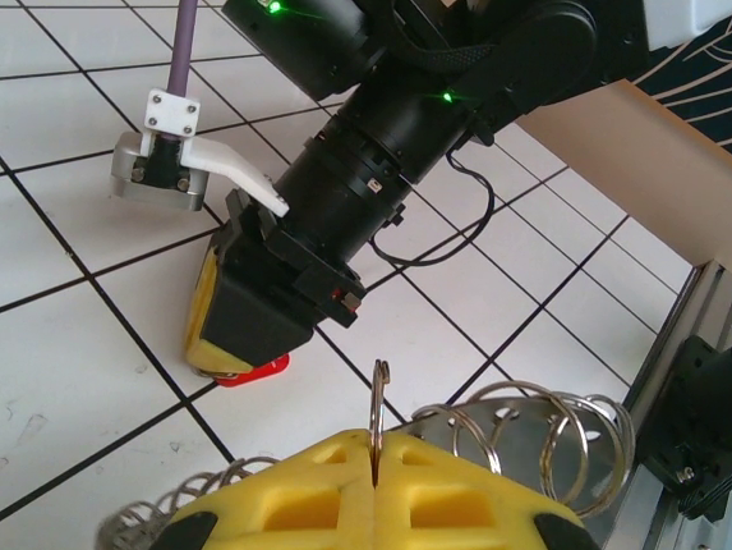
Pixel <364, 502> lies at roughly seven centimetres from the camera.
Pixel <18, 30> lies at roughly forty-three centimetres from the camera.
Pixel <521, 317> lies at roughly forty-three centimetres from the camera.
